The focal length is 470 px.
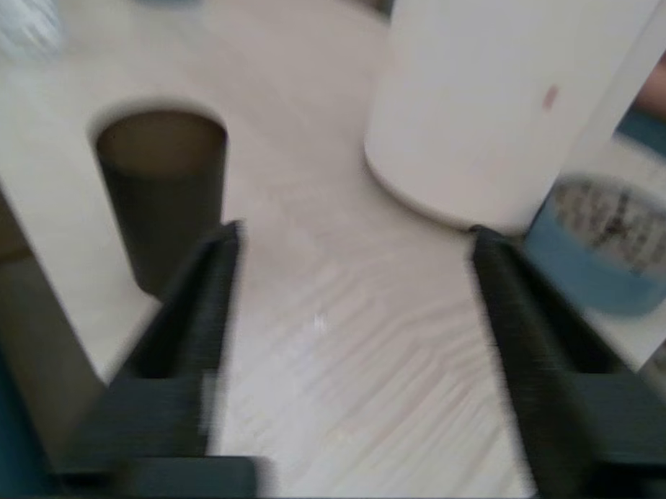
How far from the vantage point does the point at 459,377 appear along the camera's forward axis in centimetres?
31.7

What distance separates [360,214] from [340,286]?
0.320 ft

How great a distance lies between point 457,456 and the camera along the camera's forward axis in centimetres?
27.3

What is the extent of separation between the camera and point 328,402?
285 mm

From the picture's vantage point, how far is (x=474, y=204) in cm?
39.9

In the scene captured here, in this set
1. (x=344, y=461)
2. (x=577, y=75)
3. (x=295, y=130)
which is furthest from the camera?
(x=295, y=130)

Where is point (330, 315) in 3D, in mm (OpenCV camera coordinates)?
(-2, 48, 338)

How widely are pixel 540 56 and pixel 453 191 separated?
12.1cm

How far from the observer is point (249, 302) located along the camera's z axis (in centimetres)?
33.4

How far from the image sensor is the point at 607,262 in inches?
13.87

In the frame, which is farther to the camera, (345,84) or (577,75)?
(345,84)

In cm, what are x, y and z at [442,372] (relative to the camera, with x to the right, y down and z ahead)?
(7.3, 8.3, 31.8)

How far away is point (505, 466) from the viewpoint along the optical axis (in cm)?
27.4

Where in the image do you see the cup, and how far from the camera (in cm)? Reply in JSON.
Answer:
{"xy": [162, 193], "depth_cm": 25.4}

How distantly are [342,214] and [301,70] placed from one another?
0.32 meters

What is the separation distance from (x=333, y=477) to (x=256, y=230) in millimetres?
210

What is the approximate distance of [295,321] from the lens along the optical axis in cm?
32.9

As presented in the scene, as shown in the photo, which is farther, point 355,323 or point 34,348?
point 34,348
